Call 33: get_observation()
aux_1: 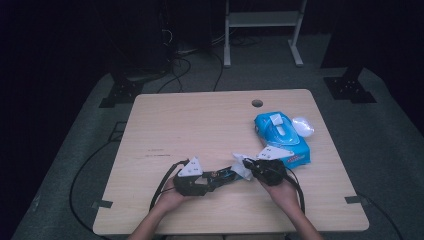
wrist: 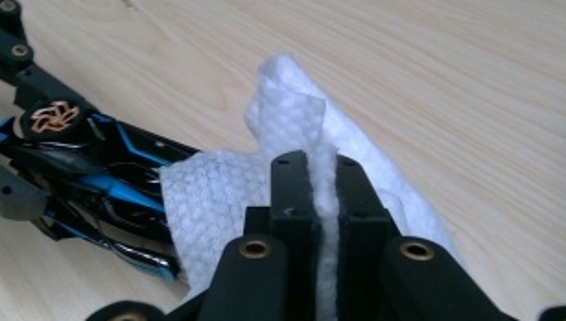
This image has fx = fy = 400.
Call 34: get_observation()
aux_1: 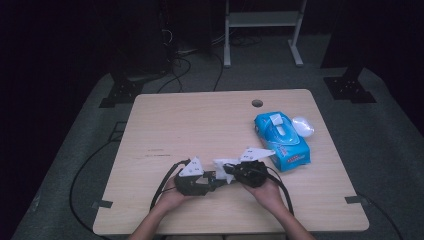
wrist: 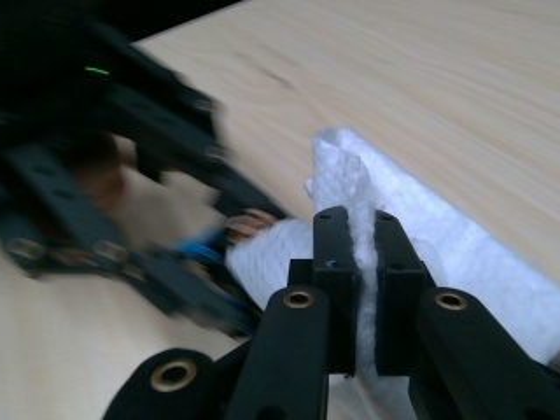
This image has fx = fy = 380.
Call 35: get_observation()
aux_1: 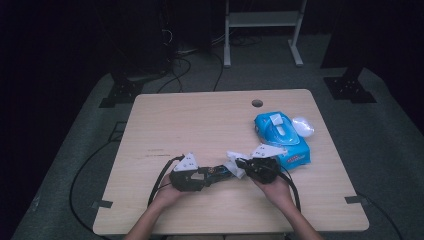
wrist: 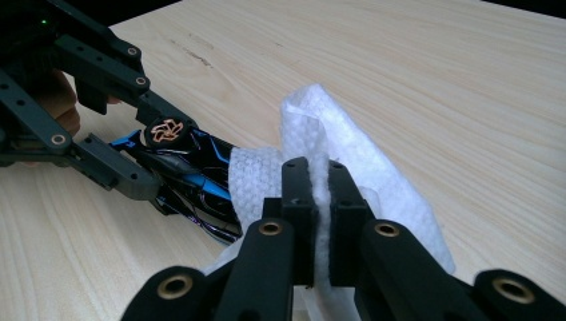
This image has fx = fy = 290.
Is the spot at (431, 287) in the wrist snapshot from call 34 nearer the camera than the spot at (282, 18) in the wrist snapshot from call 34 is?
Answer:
Yes.
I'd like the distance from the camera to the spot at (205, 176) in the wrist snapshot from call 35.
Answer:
Maybe 14.1 centimetres.
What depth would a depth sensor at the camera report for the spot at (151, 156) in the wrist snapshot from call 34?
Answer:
Looks like 17.4 centimetres.
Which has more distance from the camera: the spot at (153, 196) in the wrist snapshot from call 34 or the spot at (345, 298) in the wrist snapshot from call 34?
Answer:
The spot at (153, 196) in the wrist snapshot from call 34 is the more distant one.
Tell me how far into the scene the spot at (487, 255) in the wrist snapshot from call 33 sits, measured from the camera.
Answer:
18.0 centimetres from the camera.
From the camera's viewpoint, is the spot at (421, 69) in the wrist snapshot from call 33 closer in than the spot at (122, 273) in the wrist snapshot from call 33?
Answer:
No.
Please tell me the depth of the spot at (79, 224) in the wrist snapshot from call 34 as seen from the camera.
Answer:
The spot at (79, 224) in the wrist snapshot from call 34 sits about 12.4 centimetres away.
